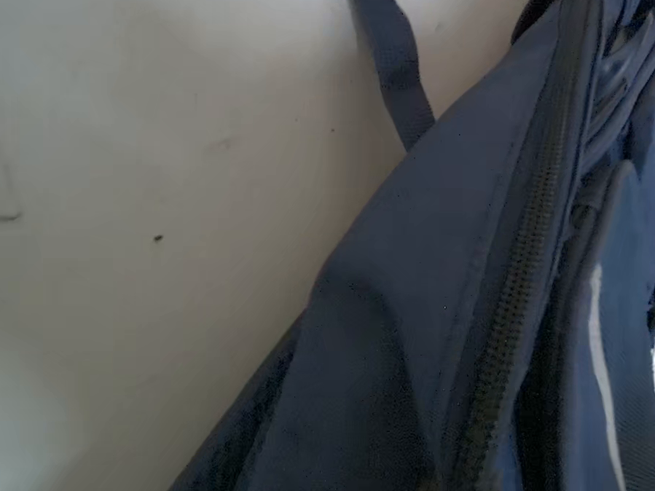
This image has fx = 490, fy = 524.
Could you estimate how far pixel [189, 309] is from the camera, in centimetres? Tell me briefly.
Depth: 15.4 centimetres.
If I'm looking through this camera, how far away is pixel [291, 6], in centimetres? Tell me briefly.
15.8 centimetres, roughly.
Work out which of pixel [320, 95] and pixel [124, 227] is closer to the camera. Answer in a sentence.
Pixel [124, 227] is closer.
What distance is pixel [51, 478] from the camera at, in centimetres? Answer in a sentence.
That's 14.0 centimetres.
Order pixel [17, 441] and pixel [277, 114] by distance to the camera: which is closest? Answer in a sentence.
I'd say pixel [17, 441].
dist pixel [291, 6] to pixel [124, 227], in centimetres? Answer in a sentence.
It comes to 7.8 centimetres.
